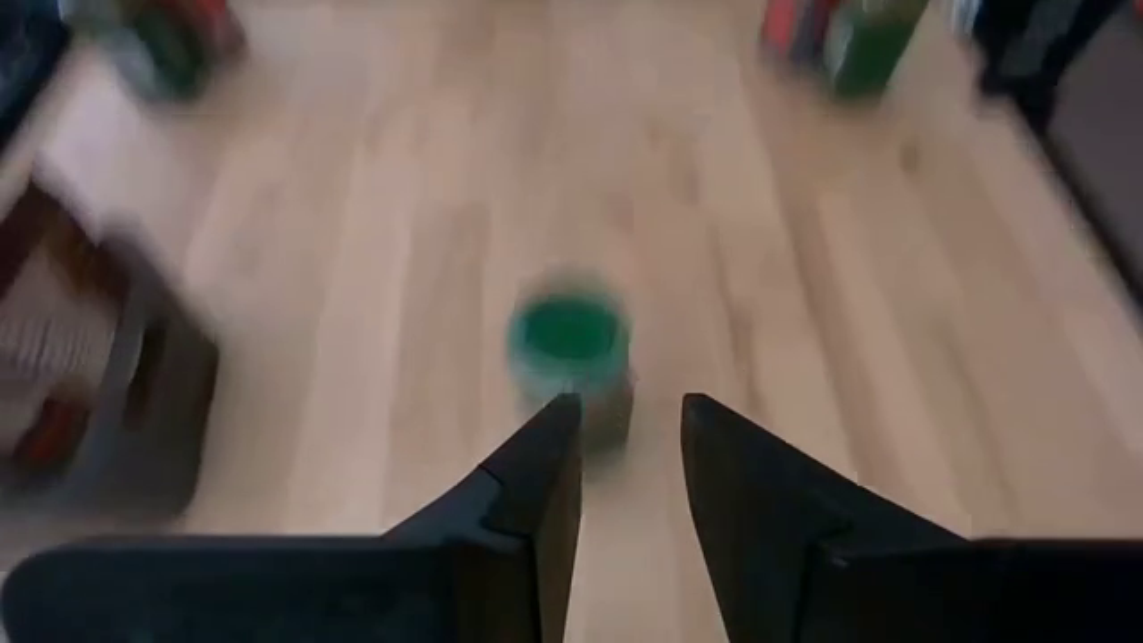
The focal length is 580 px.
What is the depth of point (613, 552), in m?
0.268
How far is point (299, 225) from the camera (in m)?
0.373
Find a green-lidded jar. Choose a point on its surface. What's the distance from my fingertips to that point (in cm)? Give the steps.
Where the fingertips would meet: at (630, 428), depth ≈ 11.0 cm
Green-lidded jar: at (879, 50), depth ≈ 37.6 cm
Ahead = object depth - fingertip depth = 37.6 - 11.0 = 26.6 cm
Right of the fingertips ≈ 18.9 cm
Down from the fingertips ≈ -20.0 cm
Total distance = √(ahead² + right² + down²) = √(26.6² + 18.9² + (-20.0)²) = 38.3 cm
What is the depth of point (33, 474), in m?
0.216
